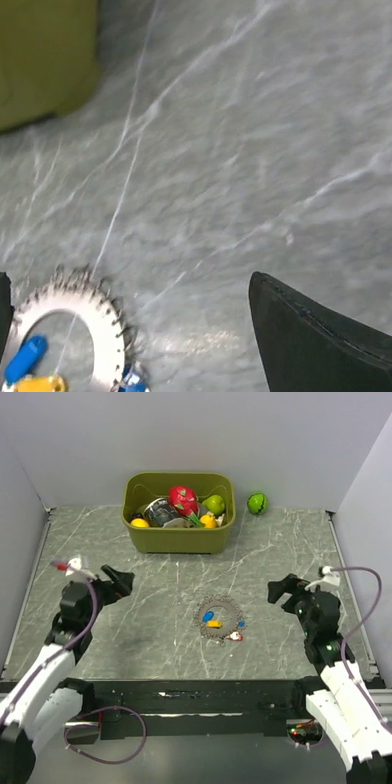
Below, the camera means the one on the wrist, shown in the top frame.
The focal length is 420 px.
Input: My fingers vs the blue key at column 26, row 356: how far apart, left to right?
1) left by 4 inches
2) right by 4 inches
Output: 1) left by 4 inches
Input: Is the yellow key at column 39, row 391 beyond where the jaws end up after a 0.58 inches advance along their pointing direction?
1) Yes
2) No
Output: 1) Yes
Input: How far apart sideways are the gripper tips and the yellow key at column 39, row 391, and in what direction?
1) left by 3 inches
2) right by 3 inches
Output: 1) left by 3 inches
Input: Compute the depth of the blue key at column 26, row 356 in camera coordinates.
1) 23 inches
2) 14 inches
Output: 2) 14 inches
